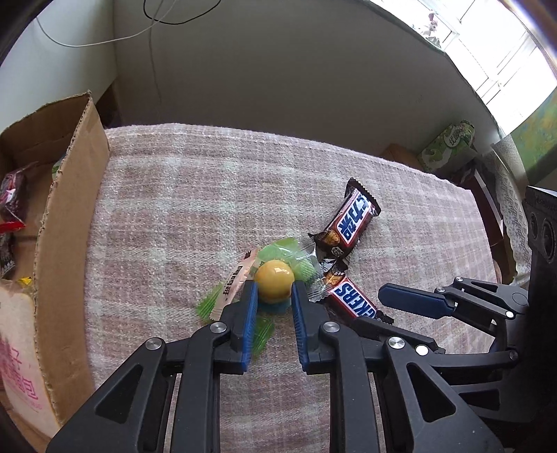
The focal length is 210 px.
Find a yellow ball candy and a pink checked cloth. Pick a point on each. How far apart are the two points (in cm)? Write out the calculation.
Yellow ball candy: at (273, 281), depth ≈ 12.4 cm
Pink checked cloth: at (195, 194), depth ≈ 15.0 cm
Gap across the image ≈ 8.1 cm
Depth gap = 15.0 - 12.4 = 2.6 cm
Total distance = √(gap across the image² + depth gap²) = √(8.1² + 2.6²) = 8.5 cm
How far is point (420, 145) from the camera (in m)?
0.699
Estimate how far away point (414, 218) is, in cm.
21.2
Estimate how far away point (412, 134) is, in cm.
65.0
